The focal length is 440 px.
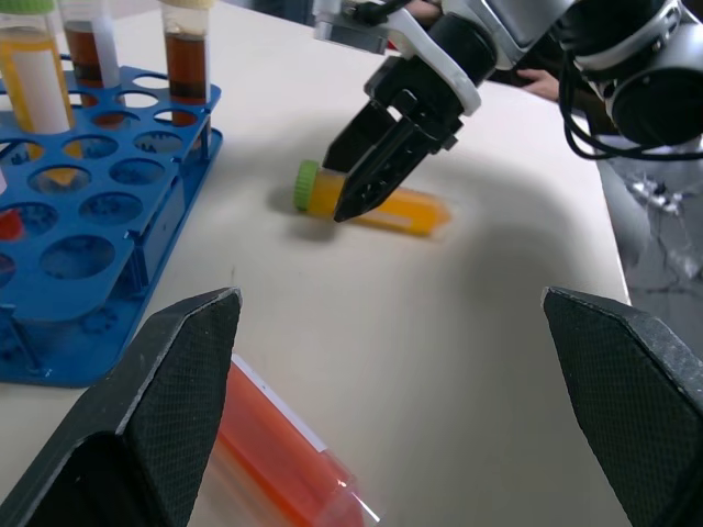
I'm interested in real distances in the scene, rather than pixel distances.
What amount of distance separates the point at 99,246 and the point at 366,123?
0.616ft

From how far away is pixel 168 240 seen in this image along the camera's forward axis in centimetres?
24.6

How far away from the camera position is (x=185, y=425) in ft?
0.229

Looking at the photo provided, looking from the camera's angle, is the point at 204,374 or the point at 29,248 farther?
the point at 29,248

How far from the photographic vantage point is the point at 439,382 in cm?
21.1

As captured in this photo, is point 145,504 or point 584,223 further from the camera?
point 584,223

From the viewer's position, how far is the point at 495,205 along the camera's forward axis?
352 mm

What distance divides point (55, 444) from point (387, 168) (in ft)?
0.741

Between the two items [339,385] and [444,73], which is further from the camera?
[444,73]

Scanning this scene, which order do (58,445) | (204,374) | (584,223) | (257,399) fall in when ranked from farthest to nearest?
(584,223) → (257,399) → (204,374) → (58,445)

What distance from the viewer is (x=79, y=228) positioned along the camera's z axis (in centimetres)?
19.3

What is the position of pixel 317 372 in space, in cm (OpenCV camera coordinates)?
(-1.6, 5.2, 20.4)

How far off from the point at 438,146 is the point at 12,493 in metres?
0.250

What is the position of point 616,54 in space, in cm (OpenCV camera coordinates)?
(17.6, -13.9, 28.3)

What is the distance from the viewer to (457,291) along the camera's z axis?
0.264m

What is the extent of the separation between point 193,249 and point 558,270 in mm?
244

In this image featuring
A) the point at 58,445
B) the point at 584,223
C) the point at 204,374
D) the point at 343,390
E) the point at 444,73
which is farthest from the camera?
the point at 584,223

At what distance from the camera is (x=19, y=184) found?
20.9 centimetres

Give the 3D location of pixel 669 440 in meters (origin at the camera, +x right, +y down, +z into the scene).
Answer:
(0.047, 0.026, 0.062)

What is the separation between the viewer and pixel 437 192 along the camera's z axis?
34.8 cm

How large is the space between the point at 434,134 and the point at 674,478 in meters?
0.222

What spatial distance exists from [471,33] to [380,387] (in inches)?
8.09

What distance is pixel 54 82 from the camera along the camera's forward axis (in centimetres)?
23.6
